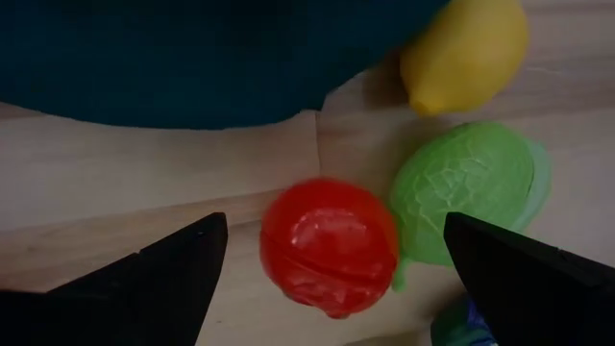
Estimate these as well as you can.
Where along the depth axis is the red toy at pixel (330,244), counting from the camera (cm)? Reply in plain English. The red toy at pixel (330,244) lies at roughly 10.7 centimetres from the camera.
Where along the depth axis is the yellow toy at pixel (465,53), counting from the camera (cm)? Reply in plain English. The yellow toy at pixel (465,53) lies at roughly 10.5 centimetres from the camera.
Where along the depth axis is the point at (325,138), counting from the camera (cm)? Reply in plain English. The point at (325,138) lies at roughly 14.1 centimetres from the camera.
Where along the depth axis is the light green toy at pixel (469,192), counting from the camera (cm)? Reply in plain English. The light green toy at pixel (469,192) lies at roughly 11.4 centimetres from the camera.
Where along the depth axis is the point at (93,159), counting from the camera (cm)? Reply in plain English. The point at (93,159) lies at roughly 12.6 centimetres from the camera.
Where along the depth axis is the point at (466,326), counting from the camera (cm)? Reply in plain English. The point at (466,326) lies at roughly 15.2 centimetres from the camera.
